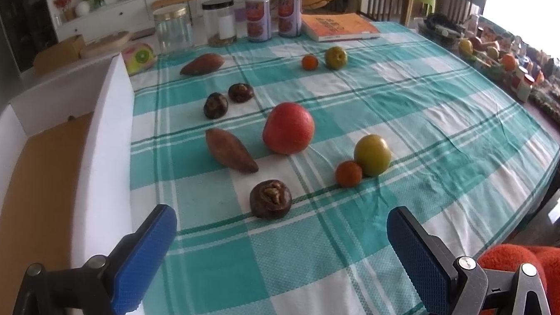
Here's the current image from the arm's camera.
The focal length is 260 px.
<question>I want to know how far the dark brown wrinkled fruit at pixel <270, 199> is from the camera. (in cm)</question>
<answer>26.3cm.</answer>
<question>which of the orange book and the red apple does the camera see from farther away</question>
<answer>The orange book.</answer>
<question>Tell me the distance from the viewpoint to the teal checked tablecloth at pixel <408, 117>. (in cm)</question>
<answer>40.4cm.</answer>
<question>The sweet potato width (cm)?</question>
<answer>3.9cm.</answer>
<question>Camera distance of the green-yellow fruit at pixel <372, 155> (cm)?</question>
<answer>29.5cm.</answer>
